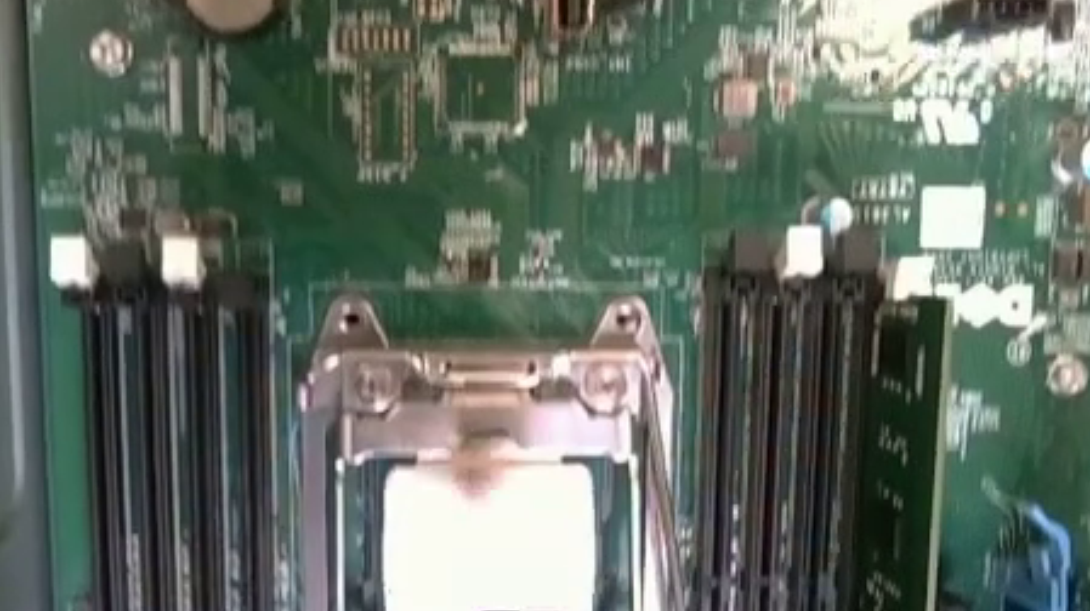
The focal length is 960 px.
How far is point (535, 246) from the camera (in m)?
0.193
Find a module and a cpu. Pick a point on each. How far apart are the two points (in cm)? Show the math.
Module: pixel (889, 507), depth ≈ 18.2 cm
Cpu: pixel (489, 534), depth ≈ 19.1 cm
Difference across the image ≈ 7.7 cm
Depth difference = 19.1 − 18.2 = 0.9 cm
Straight-line distance = √(difference across the image² + depth difference²) = √(7.7² + 0.9²) = 7.8 cm
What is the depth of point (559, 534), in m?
0.192
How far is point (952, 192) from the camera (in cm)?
19.3
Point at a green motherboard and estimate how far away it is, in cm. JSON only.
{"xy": [406, 71], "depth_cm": 18.8}
